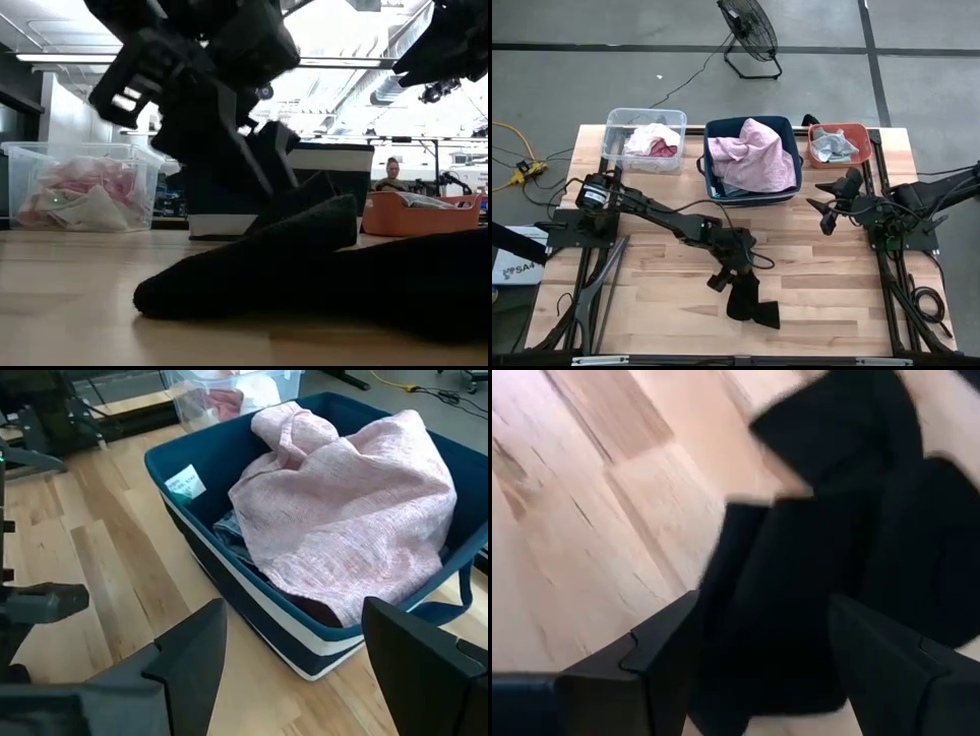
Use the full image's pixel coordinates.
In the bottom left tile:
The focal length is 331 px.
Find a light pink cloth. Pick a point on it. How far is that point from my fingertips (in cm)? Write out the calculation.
Where the fingertips would meet: at (301, 609), depth ≈ 10.9 cm
Light pink cloth: at (345, 502), depth ≈ 31.2 cm
Forward = object depth - fingertip depth = 31.2 - 10.9 = 20.3 cm
Right of the fingertips ≈ 6.1 cm
Down from the fingertips ≈ -6.7 cm
Distance = √(forward² + right² + down²) = √(20.3² + 6.1² + (-6.7)²) = 22.2 cm
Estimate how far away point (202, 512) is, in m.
0.404
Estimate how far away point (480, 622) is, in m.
0.349
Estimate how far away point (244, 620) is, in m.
0.352
